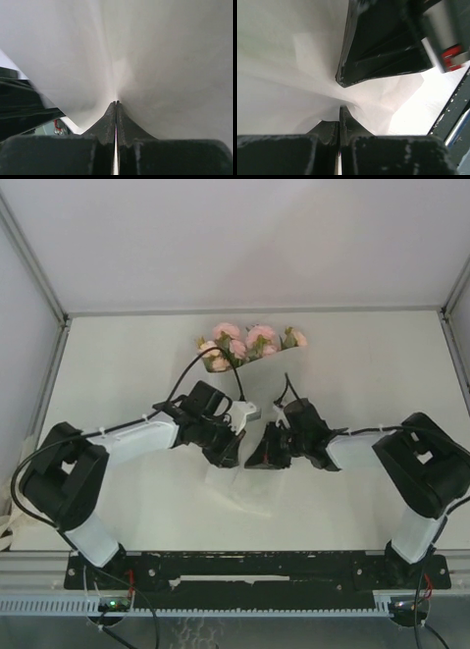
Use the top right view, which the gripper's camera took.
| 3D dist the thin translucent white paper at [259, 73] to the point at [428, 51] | 14 centimetres |
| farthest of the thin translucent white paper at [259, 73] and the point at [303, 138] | the thin translucent white paper at [259, 73] |
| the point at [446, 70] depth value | 10 centimetres |
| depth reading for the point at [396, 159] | 3 centimetres |
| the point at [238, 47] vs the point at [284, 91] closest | the point at [238, 47] |
